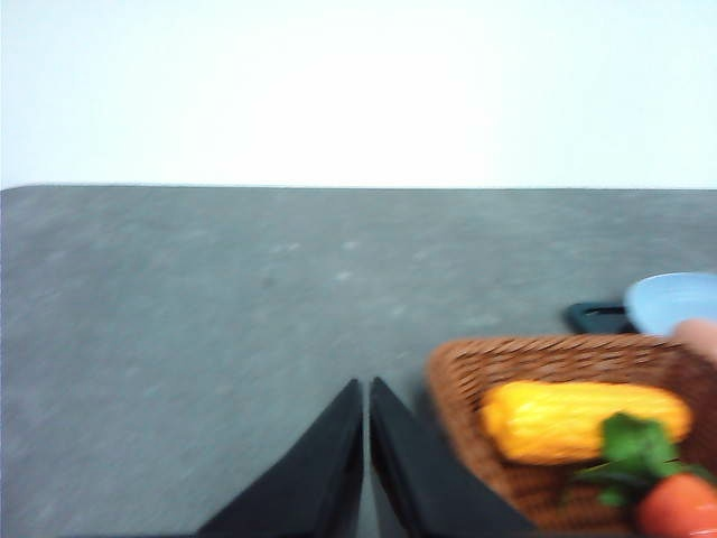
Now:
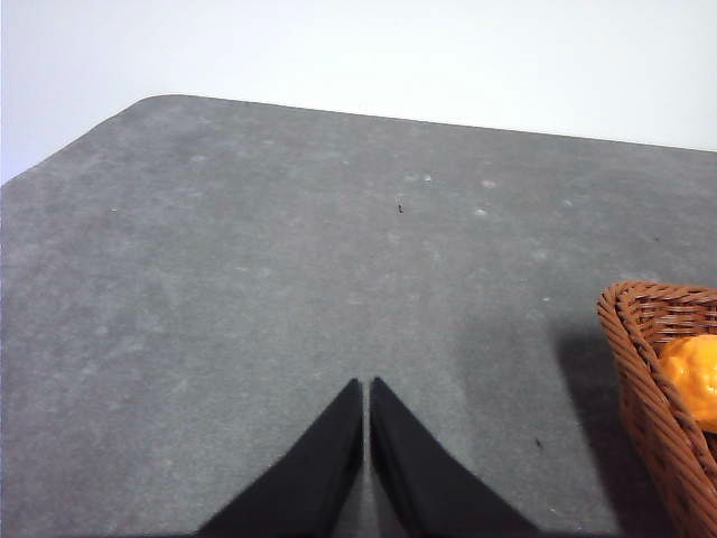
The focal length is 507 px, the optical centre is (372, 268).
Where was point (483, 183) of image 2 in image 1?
[344, 245]
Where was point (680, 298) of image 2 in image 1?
[495, 350]
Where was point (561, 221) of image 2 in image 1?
[414, 274]
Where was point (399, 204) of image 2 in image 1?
[265, 278]
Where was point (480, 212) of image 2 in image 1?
[342, 275]
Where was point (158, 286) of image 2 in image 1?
[16, 407]
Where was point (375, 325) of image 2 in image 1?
[244, 409]
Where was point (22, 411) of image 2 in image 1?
out of view
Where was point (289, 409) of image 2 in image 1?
[160, 515]
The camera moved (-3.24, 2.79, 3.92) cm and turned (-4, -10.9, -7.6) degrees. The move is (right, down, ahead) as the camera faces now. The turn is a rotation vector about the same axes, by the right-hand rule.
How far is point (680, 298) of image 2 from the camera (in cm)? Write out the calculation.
Match in image 1: (495, 350)
Lens distortion: small
Corrected for the turn = (495, 350) rotated by (4, 10.9, 7.6) degrees = (591, 341)
Disparity in x = 591 - 680 = -89 px
Pixels from centre = 591 - 372 = 219 px
Depth = (focal length · move right - pixels from centre · move ahead) / disparity = (507 · (-3.24) - 219 · 3.92) / (-89) = (-1642.68 - 858.48) / (-89) = -2501.16 / (-89) = 28.1 cm
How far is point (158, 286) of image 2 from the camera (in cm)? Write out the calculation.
Match in image 1: (16, 407)
Lens distortion: small
Corrected for the turn = (16, 407) rotated by (4, 10.9, 7.6) degrees = (137, 321)
Disparity in y = 321 - 286 = 35 px
Pixels from centre = 321 - 268 = 53 px
Depth = (focal length · move down - pixels from centre · move ahead) / disparity = (507 · 2.79 - 53 · 3.92) / 35 = (1414.53 - 207.76) / 35 = 1206.77 / 35 = 34.5 cm
